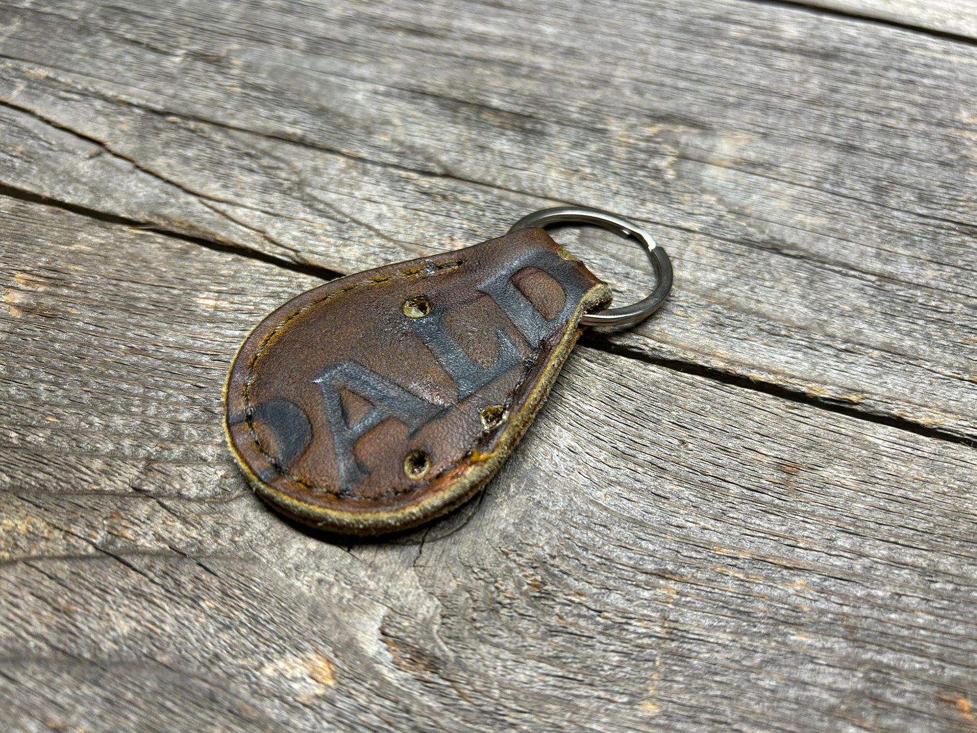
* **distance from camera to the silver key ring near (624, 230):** 16.7 cm
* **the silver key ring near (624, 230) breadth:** 2.6 cm
